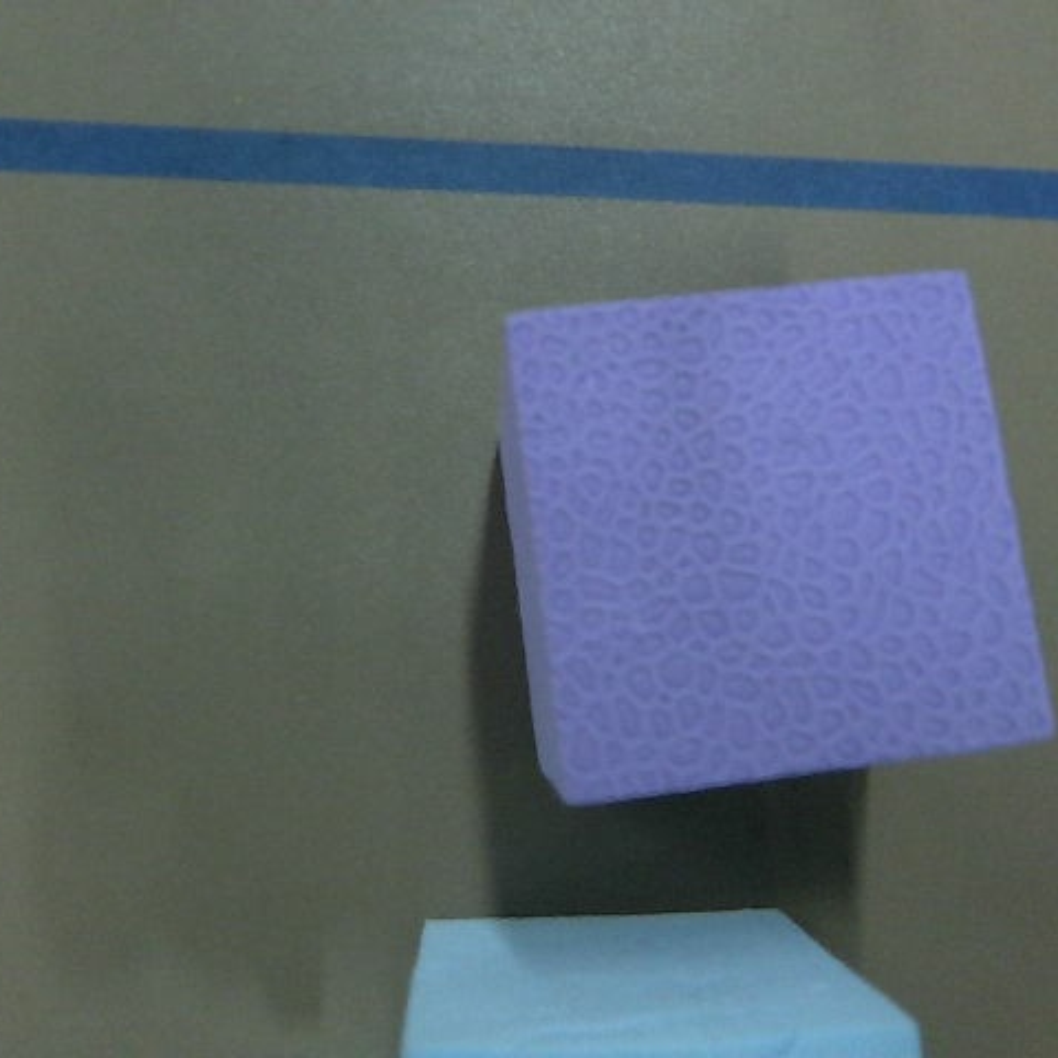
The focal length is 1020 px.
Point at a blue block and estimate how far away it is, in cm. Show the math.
Pixel: (719, 981)
Edge pixels: (413, 984), (867, 984)
Apparent size = 867 - 413 = 454 px
True size ≈ 6.0 cm
Distance = focal length × true size / apparent size = 1020 × 6.0 / 454 = 13.5 cm
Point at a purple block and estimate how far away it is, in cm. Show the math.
Pixel: (763, 519)
Edge pixels: (734, 292), (800, 772)
Apparent size = √((800 - 734)² + (772 - 292)²) = 485 px
True size ≈ 6.0 cm
Distance = focal length × true size / apparent size = 1020 × 6.0 / 485 = 12.6 cm
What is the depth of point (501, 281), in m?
0.191
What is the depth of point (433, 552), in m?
0.183
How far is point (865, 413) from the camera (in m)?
0.128
